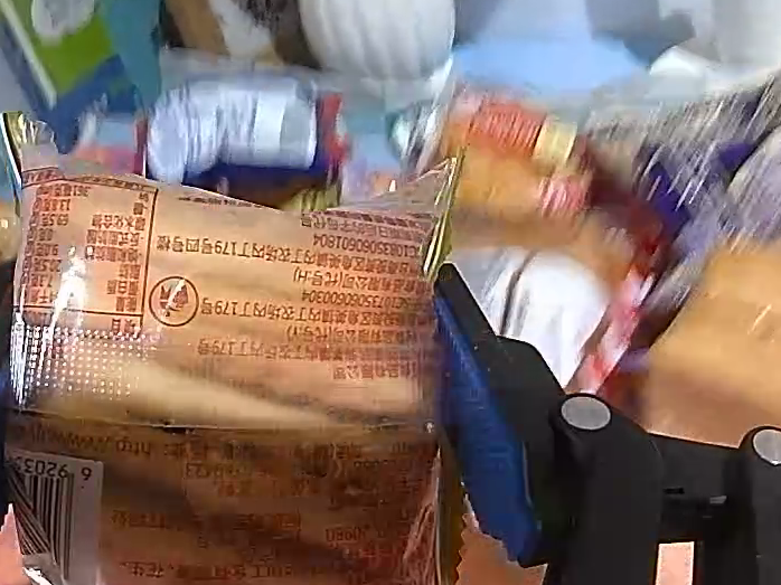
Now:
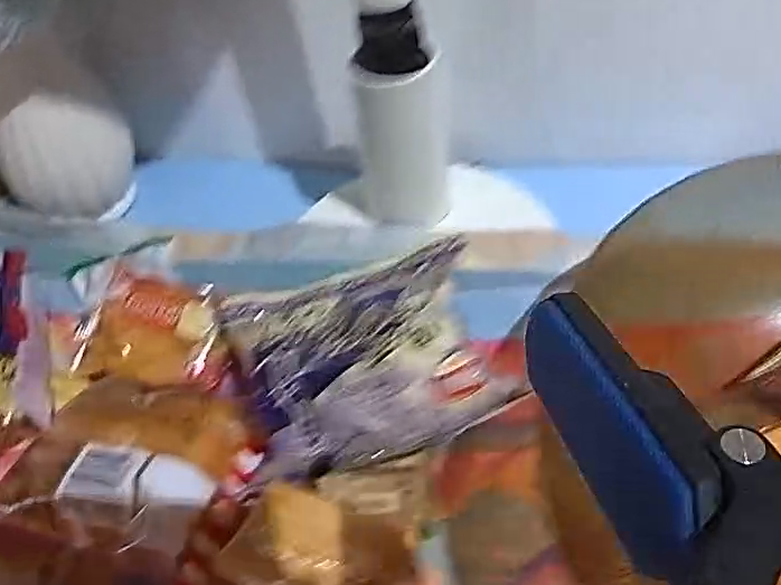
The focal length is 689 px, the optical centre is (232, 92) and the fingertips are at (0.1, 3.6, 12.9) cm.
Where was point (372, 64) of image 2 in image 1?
out of view
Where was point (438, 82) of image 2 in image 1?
out of view
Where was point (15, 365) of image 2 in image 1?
[334, 195]
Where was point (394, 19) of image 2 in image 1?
out of view
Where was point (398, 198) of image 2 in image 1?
[753, 29]
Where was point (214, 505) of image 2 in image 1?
[610, 316]
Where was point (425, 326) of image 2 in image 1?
out of view
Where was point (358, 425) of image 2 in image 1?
out of view
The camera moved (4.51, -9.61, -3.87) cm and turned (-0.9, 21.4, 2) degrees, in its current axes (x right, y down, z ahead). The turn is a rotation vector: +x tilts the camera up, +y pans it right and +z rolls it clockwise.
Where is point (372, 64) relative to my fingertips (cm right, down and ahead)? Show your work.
In image 1: out of view, so can't triangulate
Estimated depth: about 33.4 cm
Right of the camera = (x - centre x) * depth / focal length = (372 - 232) * 33.4 / 689 = 6.8 cm
Down from the camera = (y - centre y) * depth / focal length = (64 - 92) * 33.4 / 689 = -1.4 cm
From the fingertips = (right, down, depth) - fingertips = (6.8, -1.4, 33.4) - (0.1, 3.6, 12.9) = (6.7, -5.0, 20.5) cm
Is that point where the fingertips would close? no
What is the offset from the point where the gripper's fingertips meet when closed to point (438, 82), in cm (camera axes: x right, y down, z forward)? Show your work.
In image 1: out of view, so can't triangulate
Estimated depth: about 33.6 cm
Right of the camera: about 10.4 cm
Down from the camera: about -0.5 cm
From the fingertips = (right, down, depth) - fingertips = (10.4, -0.5, 33.6) - (0.1, 3.6, 12.9) = (10.3, -4.1, 20.7) cm
Is that point where the fingertips would close? no
